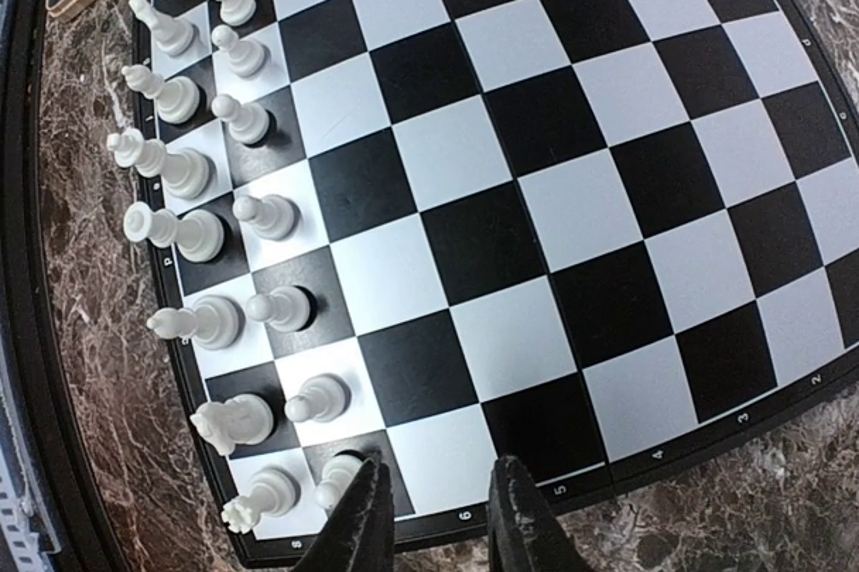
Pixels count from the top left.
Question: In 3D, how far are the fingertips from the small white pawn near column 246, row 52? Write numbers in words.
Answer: Sixteen centimetres

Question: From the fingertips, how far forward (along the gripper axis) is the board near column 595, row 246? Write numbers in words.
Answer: Seven centimetres

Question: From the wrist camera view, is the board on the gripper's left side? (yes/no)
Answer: No

